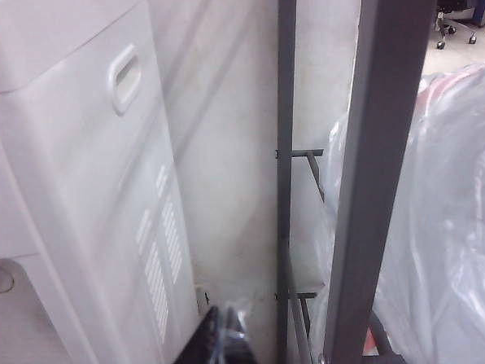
**Looking down from my wrist, is the grey metal rack at (398, 6) off to my left?**
Nope

**how far do I still have to push forward to be even with the grey metal rack at (398, 6)
(Unit: cm) Leave out the unit.**
5.8

